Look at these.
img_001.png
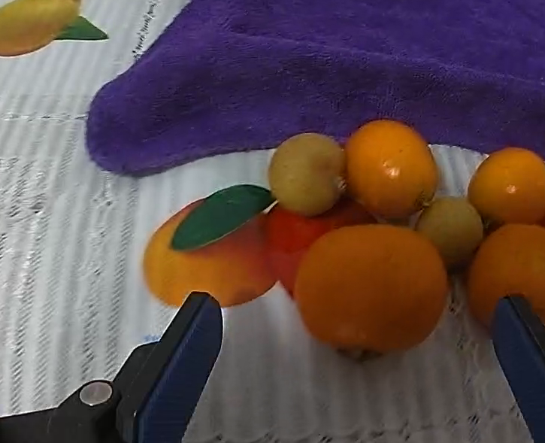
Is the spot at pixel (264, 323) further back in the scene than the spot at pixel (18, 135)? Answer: Nope.
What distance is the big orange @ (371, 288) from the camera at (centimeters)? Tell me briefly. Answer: I'd estimate 11.5 centimetres.
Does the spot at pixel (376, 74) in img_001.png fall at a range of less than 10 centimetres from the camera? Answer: Nope.
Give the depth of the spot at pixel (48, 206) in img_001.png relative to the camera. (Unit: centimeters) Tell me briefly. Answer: That's 15.4 centimetres.
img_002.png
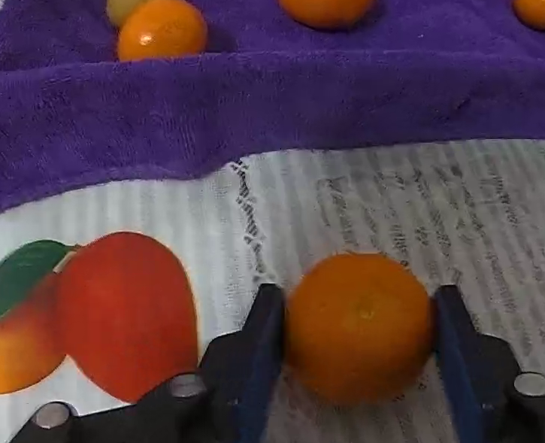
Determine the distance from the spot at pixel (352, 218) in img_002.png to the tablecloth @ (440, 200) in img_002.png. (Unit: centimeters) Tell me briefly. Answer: About 3.4 centimetres.
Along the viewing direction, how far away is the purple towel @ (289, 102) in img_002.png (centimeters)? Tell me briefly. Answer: It's 14.0 centimetres away.
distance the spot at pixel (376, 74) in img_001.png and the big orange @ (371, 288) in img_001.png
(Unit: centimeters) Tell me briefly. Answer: I'd say 8.2 centimetres.
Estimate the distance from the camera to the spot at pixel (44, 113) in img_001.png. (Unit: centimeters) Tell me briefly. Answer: 17.5 centimetres, roughly.
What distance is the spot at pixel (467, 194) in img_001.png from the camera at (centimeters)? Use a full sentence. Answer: The spot at pixel (467, 194) in img_001.png sits about 15.9 centimetres away.
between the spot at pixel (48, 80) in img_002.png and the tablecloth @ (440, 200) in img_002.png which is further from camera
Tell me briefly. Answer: The tablecloth @ (440, 200) in img_002.png lies farther out.
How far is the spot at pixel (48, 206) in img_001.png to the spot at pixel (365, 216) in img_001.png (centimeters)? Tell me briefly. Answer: About 11.4 centimetres.
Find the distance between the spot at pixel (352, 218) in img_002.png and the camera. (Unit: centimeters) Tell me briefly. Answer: Close to 14.9 centimetres.
